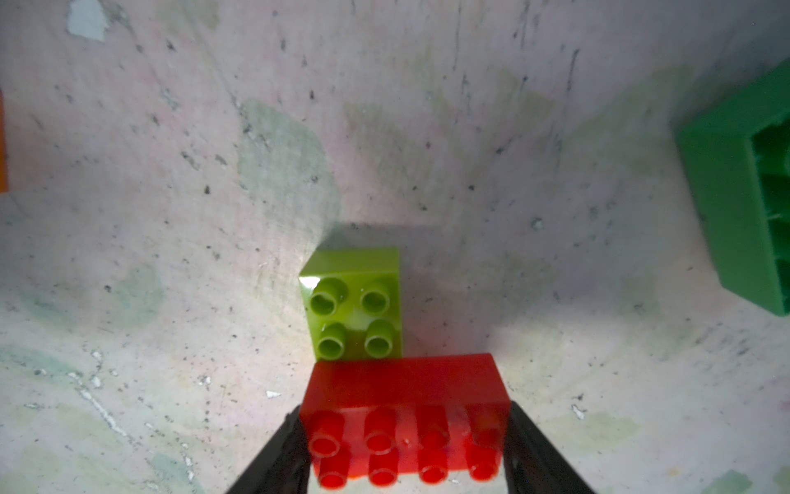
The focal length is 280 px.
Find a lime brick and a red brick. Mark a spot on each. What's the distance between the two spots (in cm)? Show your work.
Lime brick: at (354, 299), depth ≈ 8.4 cm
Red brick: at (406, 380), depth ≈ 8.5 cm
Difference across the image ≈ 2.8 cm
Depth difference = 8.5 − 8.4 = 0.1 cm
Total distance = √(difference across the image² + depth difference²) = √(2.8² + 0.1²) = 2.8 cm
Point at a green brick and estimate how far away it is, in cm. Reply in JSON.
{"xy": [727, 192], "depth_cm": 8.3}
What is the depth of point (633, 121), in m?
0.088
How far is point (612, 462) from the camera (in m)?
0.152
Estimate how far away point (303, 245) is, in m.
0.104
